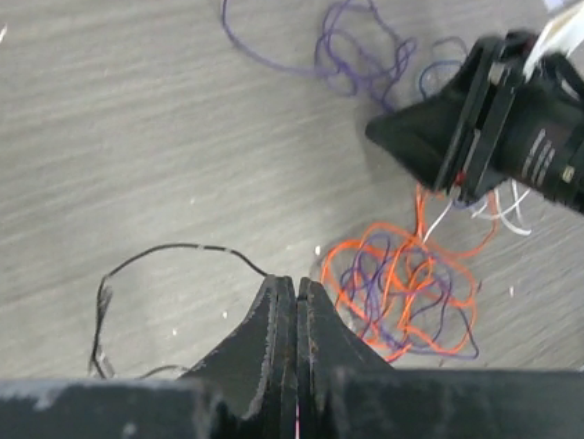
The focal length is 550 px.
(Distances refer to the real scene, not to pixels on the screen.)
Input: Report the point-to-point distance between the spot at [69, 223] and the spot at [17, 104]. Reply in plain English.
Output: Estimated: 76mm.
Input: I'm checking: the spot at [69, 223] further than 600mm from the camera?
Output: No.
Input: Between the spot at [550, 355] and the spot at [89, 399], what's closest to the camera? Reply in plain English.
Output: I'd say the spot at [89, 399].
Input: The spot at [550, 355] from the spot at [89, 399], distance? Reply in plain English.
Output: Around 509mm, point to point.
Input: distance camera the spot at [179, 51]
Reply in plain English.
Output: 362mm, roughly.
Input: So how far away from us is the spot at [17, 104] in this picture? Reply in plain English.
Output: I'd estimate 323mm.
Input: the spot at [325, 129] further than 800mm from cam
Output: No.
